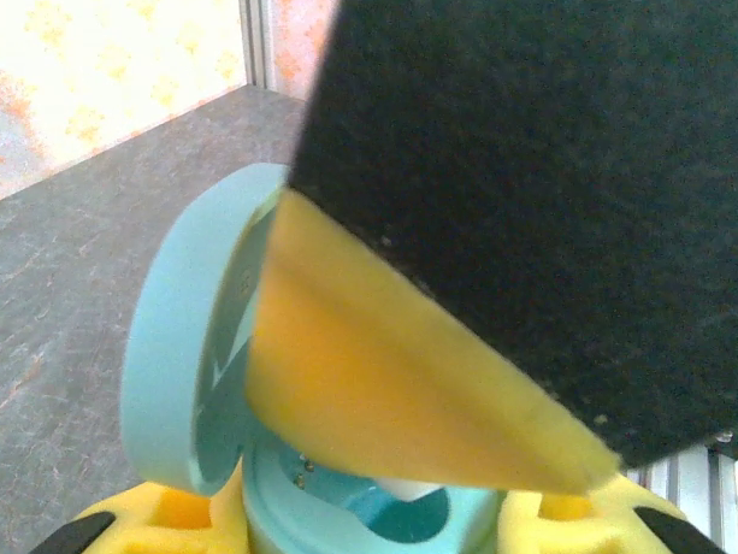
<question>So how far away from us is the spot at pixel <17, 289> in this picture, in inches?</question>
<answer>Approximately 17.8 in.</answer>
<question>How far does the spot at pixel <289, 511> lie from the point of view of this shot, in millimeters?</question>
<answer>It's 67 mm away.</answer>
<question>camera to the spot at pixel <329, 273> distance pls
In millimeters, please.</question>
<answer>Estimated at 36 mm.</answer>
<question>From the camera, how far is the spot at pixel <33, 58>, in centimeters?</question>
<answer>About 54.8 cm from the camera.</answer>
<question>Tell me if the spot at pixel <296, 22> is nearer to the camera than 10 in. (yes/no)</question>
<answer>no</answer>
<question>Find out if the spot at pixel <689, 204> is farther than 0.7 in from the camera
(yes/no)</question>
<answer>yes</answer>
